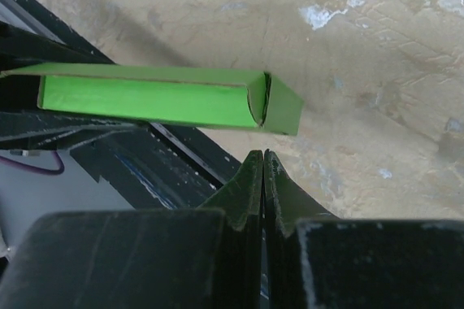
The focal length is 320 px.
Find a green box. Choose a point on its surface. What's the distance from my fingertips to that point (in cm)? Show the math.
Where the fingertips would meet: pixel (263, 157), depth ~ 14.9 cm
Green box: pixel (193, 97), depth ~ 14.3 cm
Forward = object depth - fingertip depth = 14.3 - 14.9 = -0.6 cm
Right of the fingertips ~ -3.1 cm
Down from the fingertips ~ -2.8 cm
Distance = sqrt(forward**2 + right**2 + down**2) = sqrt((-0.6)**2 + (-3.1)**2 + (-2.8)**2) = 4.2 cm
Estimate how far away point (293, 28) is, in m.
0.23
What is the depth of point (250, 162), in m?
0.12
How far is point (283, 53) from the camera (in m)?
0.24
